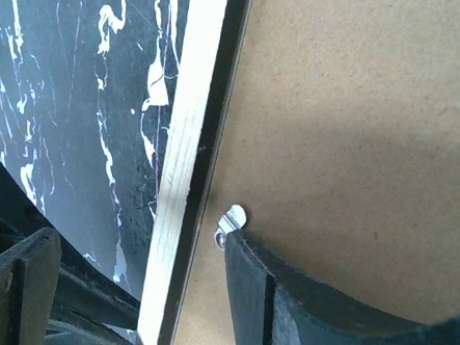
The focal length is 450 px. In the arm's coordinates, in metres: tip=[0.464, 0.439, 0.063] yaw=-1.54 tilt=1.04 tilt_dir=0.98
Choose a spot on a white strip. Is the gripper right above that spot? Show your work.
White strip: pixel (191, 91)
Spot straight below the gripper: (193, 221)
Offset right in the image ≈ 0.002 m
Offset up in the image ≈ 0.047 m
Image right, in the arm's axes = (cos(yaw), sin(yaw)) = (cos(-1.54), sin(-1.54)) = (0.031, -1.000)
Image up, in the arm's axes = (-sin(yaw), cos(yaw)) = (1.000, 0.031)
Move = offset right × image right + offset up × image up = 0.002 × (0.031, -1.000) + 0.047 × (1.000, 0.031) = (0.047, -0.001) m
New position = tip + move = (0.464, 0.439) + (0.047, -0.001) = (0.511, 0.438) m
Distance to move = √(0.047² + (-0.001)²) = 0.047 m
Lined up (within 0.02 m)? 0.047 ≥ 0.02, so no
